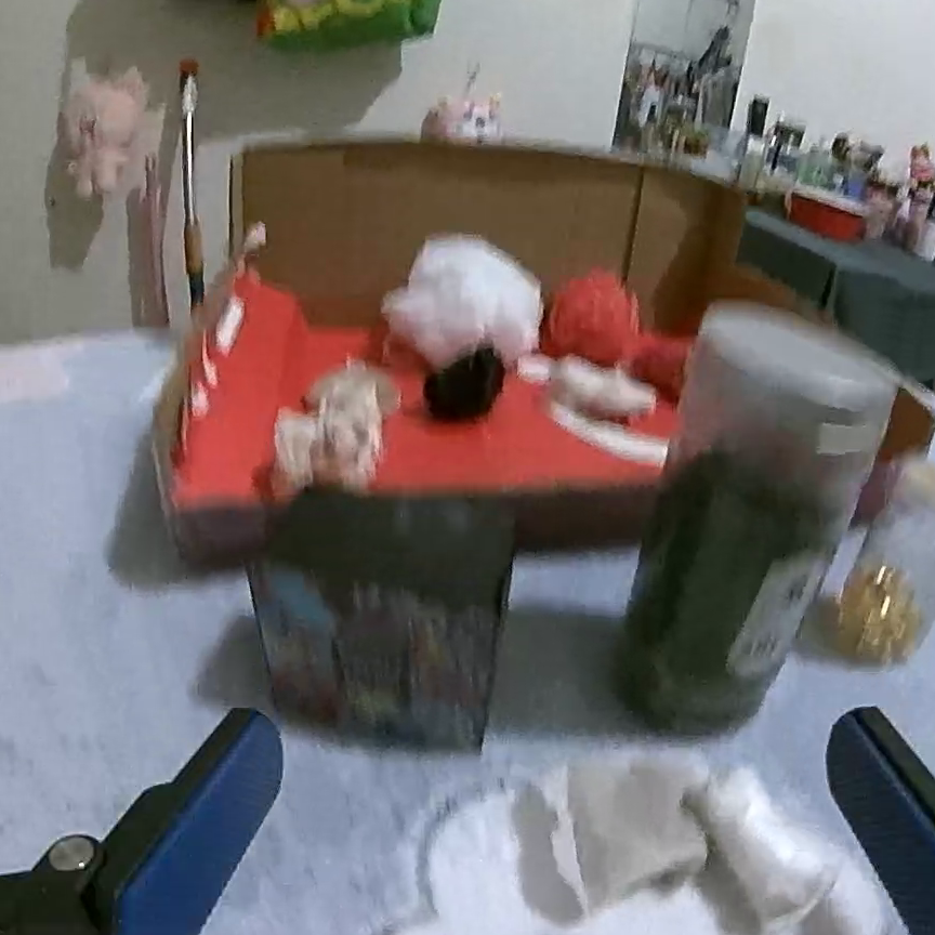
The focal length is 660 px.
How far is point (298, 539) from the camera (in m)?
0.166
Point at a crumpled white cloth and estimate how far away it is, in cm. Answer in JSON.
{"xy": [659, 840], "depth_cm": 16.4}
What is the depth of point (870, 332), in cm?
96.2
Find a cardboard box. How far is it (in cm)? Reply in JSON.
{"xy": [443, 206], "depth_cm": 41.3}
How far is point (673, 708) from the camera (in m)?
0.205
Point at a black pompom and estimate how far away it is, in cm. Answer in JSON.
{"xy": [462, 386], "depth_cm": 33.3}
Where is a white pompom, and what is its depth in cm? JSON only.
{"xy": [457, 301], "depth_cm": 37.2}
